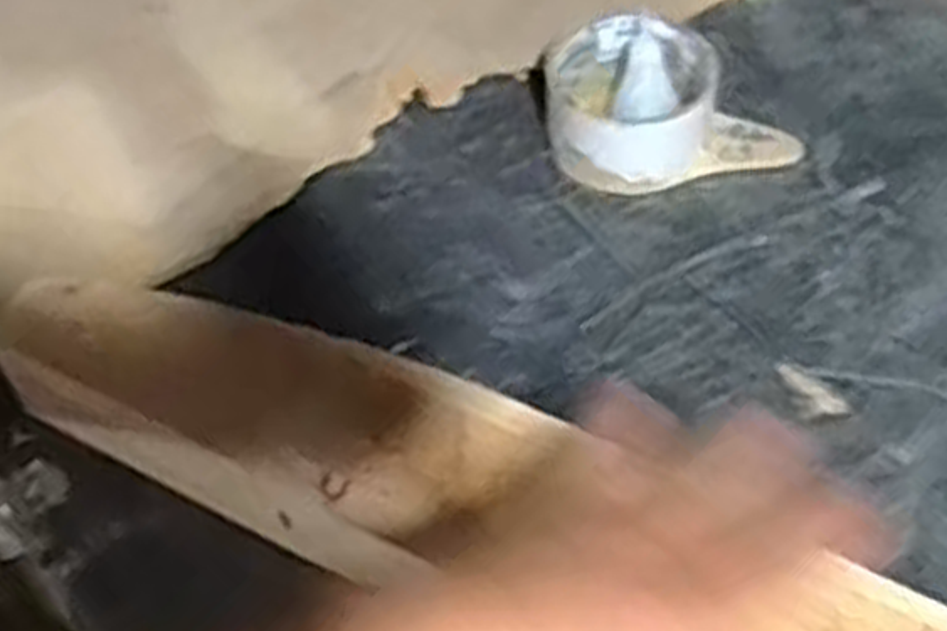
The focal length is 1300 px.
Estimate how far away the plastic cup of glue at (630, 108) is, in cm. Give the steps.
Opposite edges: (544, 98), (717, 98)
Real size ≈ 8.8 cm
Size in pixels = 717 − 544 = 173 px
Distance = focal length × real size ÷ size in pixels = 1300 × 8.8 ÷ 173 = 66.1 cm
